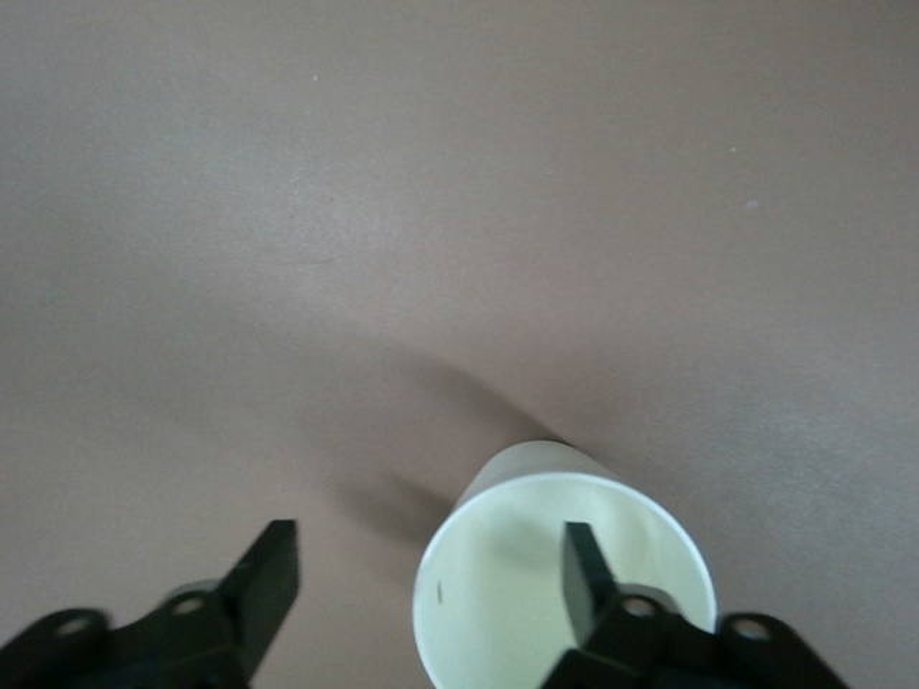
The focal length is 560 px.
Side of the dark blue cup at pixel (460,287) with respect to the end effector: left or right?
not in the image
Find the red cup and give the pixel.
not in view
Determine the left-right offset of the cup at pixel (503,603) from the fingertips.
2.5 centimetres to the right
